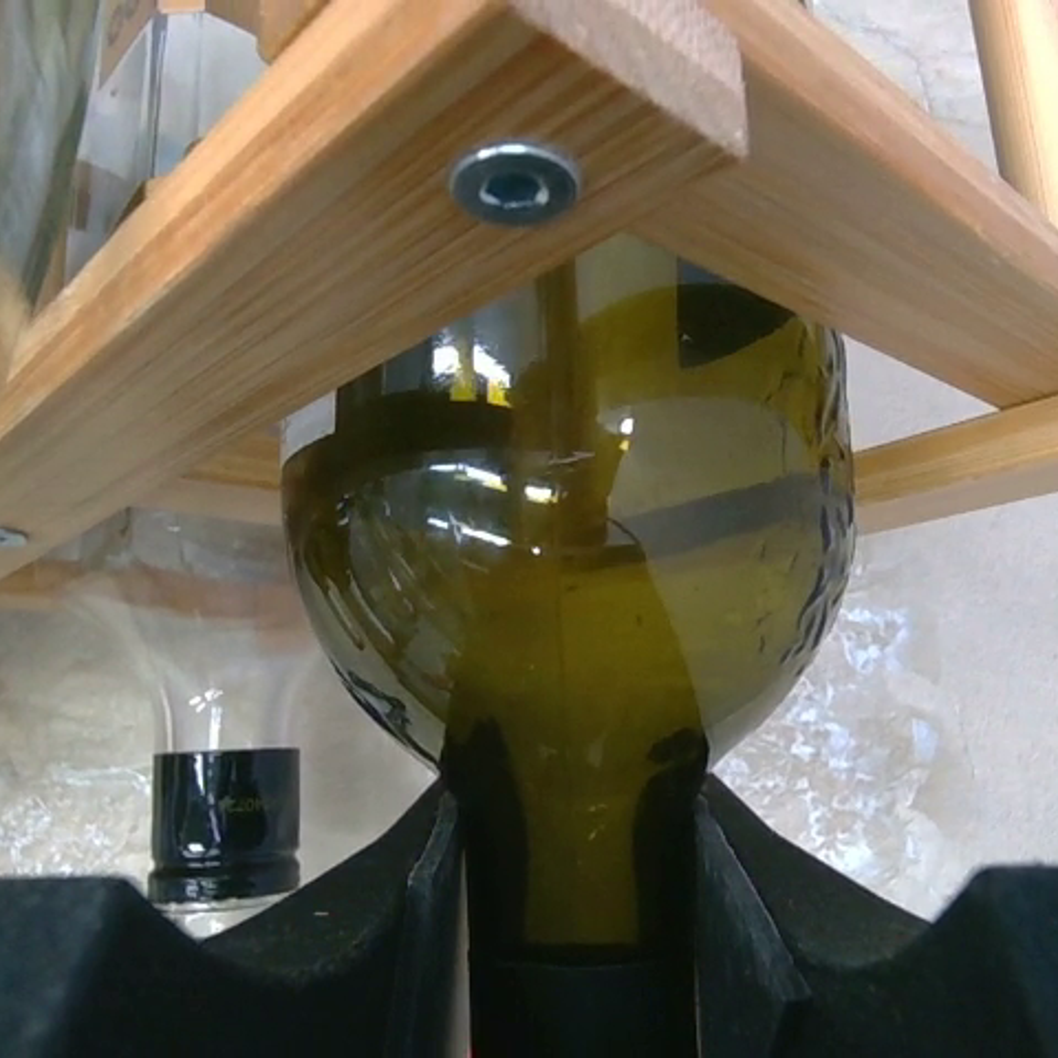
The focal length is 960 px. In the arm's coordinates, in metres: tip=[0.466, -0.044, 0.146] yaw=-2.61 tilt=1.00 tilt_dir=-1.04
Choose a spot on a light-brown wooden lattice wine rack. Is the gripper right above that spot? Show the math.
Light-brown wooden lattice wine rack: at (307, 265)
Where the gripper would land: (579, 776)
Offset right in the image ≈ -0.020 m
Offset up in the image ≈ 0.034 m
Image right, in the arm's axes = (cos(yaw), sin(yaw)) = (cos(-2.61), sin(-2.61)) = (-0.862, -0.507)
Image up, in the arm's axes = (-sin(yaw), cos(yaw)) = (0.507, -0.862)
Move = offset right · image right + offset up · image up = -0.020 · (-0.862, -0.507) + 0.034 · (0.507, -0.862) = (0.034, -0.019) m
Target = tip + move = (0.466, -0.044) + (0.034, -0.019) = (0.500, -0.063) m
Length of the move = √(0.034² + (-0.019)²) = 0.039 m
Lined up (within 0.02 m)? 0.039 ≥ 0.02, so no
